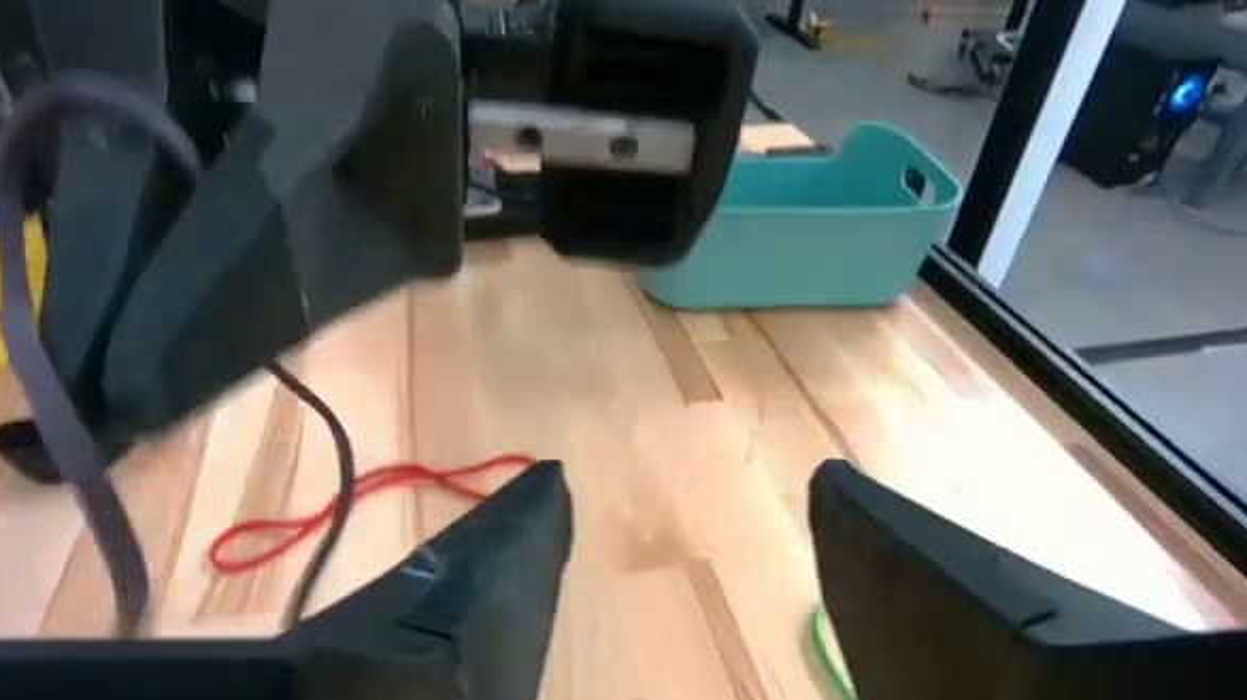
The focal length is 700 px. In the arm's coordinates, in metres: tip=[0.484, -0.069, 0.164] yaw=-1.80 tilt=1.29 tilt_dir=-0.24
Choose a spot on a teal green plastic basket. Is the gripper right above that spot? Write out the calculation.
Teal green plastic basket: at (809, 213)
Going straight down, the gripper lands: below the image
Error right in the image ~ 0.090 m
Error up in the image ~ 0.293 m
Image right, in the arm's axes = (cos(yaw), sin(yaw)) = (cos(-1.80), sin(-1.80)) = (-0.227, -0.974)
Image up, in the arm's axes = (-sin(yaw), cos(yaw)) = (0.974, -0.227)
Move = error right * image right + error up * image up = 0.090 * (-0.227, -0.974) + 0.293 * (0.974, -0.227) = (0.265, -0.154) m
Goal = tip + move = (0.484, -0.069) + (0.265, -0.154) = (0.749, -0.223) m
Length of the move = sqrt(0.265**2 + (-0.154)**2) = 0.306 m
Lined up (within 0.02 m)? 0.306 >= 0.02, so no
